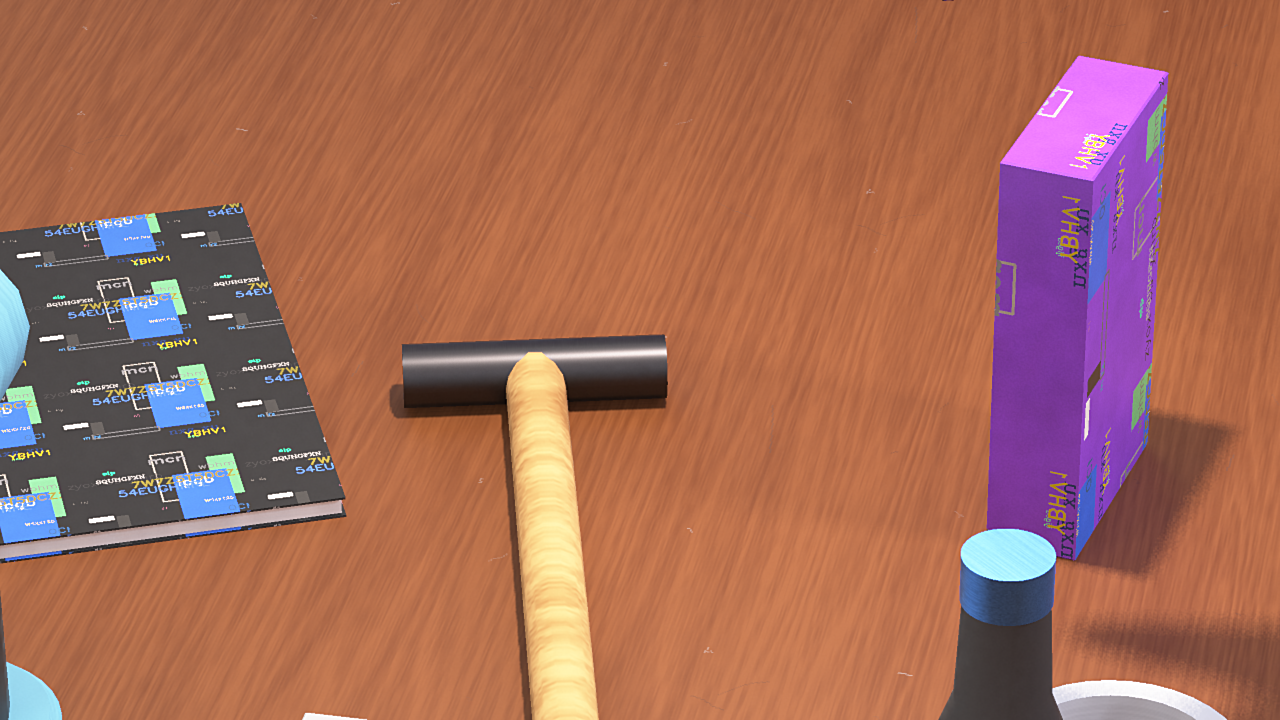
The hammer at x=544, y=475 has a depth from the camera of 2.00 m.
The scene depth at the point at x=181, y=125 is 2.31 m.
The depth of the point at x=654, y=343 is 2.09 m.
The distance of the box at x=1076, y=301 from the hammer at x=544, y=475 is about 0.23 m.
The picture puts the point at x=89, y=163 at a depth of 2.28 m.
